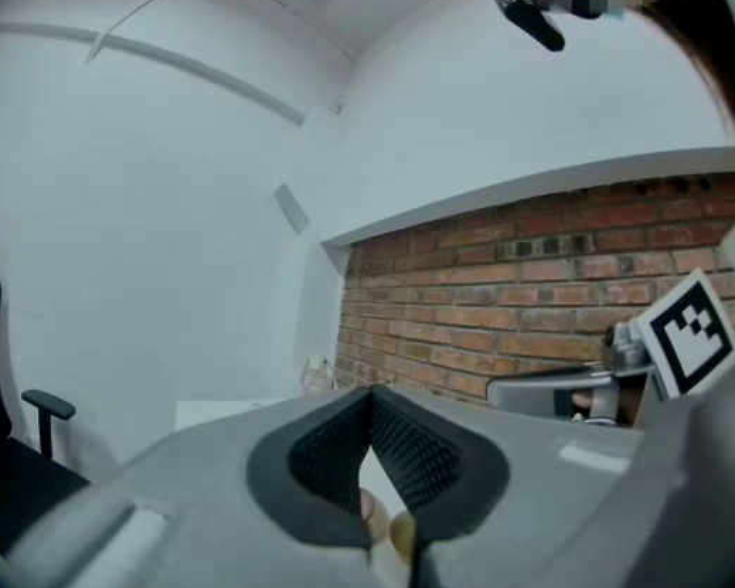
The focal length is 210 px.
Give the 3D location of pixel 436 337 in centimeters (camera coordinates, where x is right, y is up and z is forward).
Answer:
(20.4, -13.1, 60.9)

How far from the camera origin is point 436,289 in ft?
2.09

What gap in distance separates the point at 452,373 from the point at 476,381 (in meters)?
0.07

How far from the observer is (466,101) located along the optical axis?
1.499ft

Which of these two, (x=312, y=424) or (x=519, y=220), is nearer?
(x=312, y=424)

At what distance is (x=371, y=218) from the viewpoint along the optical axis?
0.68 metres

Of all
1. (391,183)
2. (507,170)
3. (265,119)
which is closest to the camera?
(507,170)

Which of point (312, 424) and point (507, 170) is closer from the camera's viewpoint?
point (312, 424)

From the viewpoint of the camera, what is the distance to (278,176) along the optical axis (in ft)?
3.01

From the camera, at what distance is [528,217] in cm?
45.6

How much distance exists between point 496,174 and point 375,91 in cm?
93.1

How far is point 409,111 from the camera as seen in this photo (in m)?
0.63

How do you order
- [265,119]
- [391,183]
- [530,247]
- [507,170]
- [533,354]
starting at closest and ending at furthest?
[507,170], [533,354], [530,247], [391,183], [265,119]

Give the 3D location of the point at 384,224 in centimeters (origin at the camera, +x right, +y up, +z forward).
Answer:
(5.7, 23.2, 69.1)

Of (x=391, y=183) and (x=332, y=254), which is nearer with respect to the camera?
(x=391, y=183)

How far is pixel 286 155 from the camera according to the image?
3.095 feet

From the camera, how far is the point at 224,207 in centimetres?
76.9

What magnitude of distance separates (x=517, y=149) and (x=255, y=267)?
0.98 m

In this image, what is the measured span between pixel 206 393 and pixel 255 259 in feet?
1.92

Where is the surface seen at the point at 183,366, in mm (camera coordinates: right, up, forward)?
(-695, -281, 650)

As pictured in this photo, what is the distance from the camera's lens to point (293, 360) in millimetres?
841

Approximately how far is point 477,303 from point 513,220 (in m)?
0.25

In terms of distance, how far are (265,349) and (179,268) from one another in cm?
47.8
